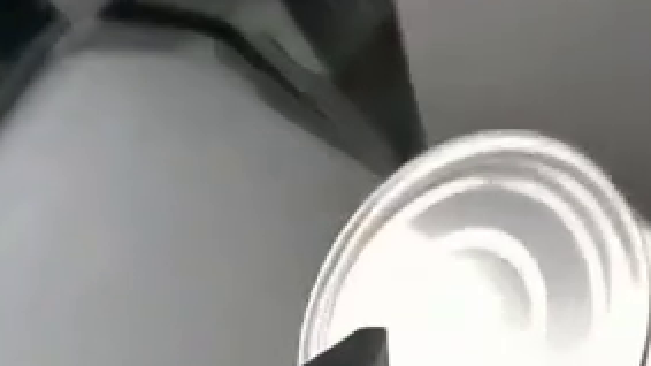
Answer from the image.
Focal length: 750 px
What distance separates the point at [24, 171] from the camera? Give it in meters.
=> About 0.428 m
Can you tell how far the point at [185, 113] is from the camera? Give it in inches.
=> About 13.0 in
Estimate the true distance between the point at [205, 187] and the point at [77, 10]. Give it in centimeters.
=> About 14.7 cm
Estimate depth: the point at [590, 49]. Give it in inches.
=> About 7.6 in
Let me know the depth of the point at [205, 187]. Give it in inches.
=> About 11.8 in
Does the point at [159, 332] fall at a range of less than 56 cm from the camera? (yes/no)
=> Yes
